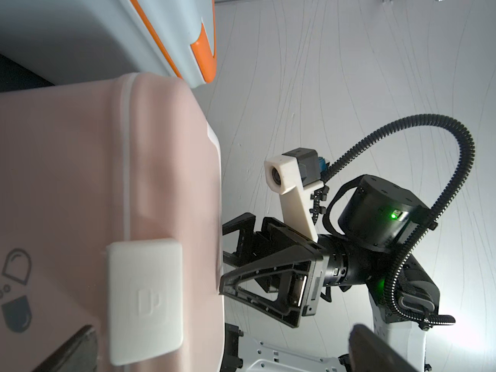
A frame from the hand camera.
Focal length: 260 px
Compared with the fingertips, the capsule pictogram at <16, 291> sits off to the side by 10 cm left.
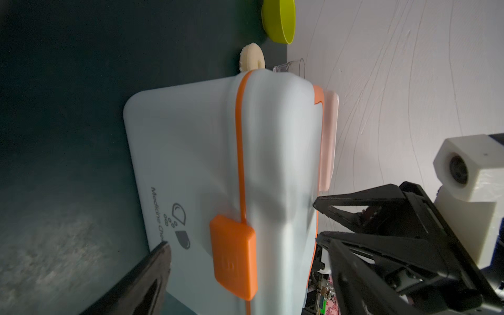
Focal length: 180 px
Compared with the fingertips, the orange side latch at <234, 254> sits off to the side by 1 cm left.
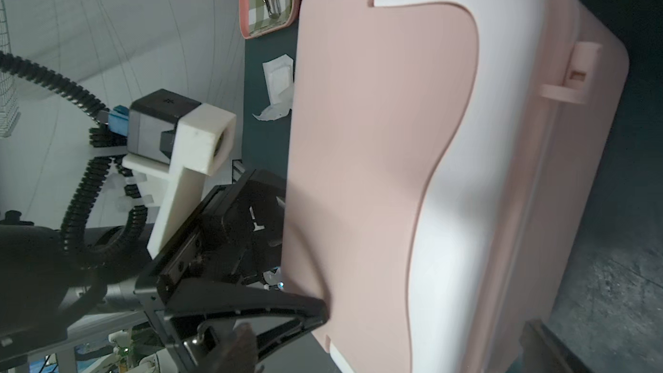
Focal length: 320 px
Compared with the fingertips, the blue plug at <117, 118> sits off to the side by 15 cm left.
